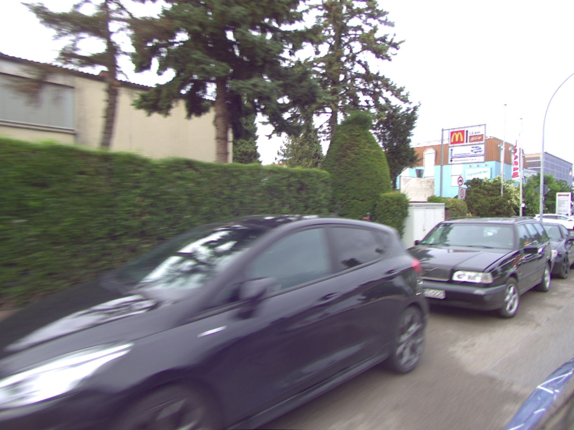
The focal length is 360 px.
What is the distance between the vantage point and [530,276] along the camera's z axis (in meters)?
5.93

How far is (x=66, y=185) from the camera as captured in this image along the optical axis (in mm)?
4466

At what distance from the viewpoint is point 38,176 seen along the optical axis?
4207 mm

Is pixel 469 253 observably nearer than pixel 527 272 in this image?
Yes

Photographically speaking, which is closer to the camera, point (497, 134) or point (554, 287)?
point (554, 287)

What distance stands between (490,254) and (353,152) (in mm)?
5277

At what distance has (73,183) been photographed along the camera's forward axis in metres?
4.62

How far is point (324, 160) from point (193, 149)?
24.8 ft

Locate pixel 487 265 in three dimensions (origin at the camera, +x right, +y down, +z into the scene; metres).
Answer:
(2.74, 0.66, 5.09)

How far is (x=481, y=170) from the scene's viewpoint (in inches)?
1882

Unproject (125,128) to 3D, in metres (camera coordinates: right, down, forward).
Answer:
(-6.53, -3.39, 13.98)

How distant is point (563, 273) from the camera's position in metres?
8.80

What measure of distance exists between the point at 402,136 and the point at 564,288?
25.7 ft

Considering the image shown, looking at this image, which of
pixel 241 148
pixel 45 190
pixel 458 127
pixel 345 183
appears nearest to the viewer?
pixel 45 190

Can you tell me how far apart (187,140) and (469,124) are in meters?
11.5

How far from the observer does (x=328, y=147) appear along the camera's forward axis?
1089 cm

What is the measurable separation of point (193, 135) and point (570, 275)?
1399cm

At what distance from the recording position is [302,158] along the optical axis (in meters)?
37.8

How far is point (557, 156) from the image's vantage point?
68620mm

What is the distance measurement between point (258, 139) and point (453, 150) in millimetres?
13622

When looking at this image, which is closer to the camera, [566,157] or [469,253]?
[469,253]

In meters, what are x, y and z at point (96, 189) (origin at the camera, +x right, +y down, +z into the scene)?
(-2.60, -0.34, 4.68)

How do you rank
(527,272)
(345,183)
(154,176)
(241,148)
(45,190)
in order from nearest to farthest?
(45,190)
(154,176)
(527,272)
(345,183)
(241,148)
